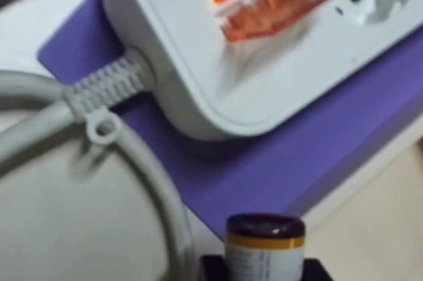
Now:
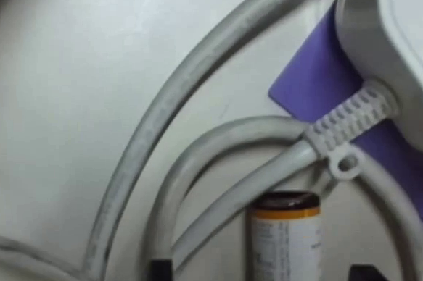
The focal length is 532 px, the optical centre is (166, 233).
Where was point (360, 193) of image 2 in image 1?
[124, 166]
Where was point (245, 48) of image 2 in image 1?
[14, 5]
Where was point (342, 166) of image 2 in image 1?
[100, 131]
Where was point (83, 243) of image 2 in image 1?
out of view
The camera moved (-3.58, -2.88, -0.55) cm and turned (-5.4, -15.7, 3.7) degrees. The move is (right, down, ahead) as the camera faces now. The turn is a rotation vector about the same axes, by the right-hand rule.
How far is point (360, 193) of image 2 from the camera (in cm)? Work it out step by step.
Same point in image 1: (124, 166)
Lens distortion: small
Corrected for the turn = (124, 166) rotated by (5.4, 15.7, -3.7) degrees = (266, 111)
Parallax in x = 266 − 360 = -94 px
Pixels from centre = 266 − 166 = 100 px
Depth = (focal length × move right − pixels from centre × move ahead) / parallax = (532 × (-3.58) − 100 × (-0.55)) / (-94) = (-1904.56 − (-55)) / (-94) = -1849.56 / (-94) = 19.7 cm
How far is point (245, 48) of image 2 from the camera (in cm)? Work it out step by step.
Same point in image 1: (14, 5)
Lens distortion: small
Corrected for the turn = (14, 5) rotated by (5.4, 15.7, -3.7) degrees = (145, -40)
Parallax in x = 145 − 245 = -100 px
Pixels from centre = 145 − 166 = -21 px
Depth = (focal length × move right − pixels from centre × move ahead) / parallax = (532 × (-3.58) − (-21) × (-0.55)) / (-100) = (-1904.56 − 11.55) / (-100) = -1916.11 / (-100) = 19.2 cm
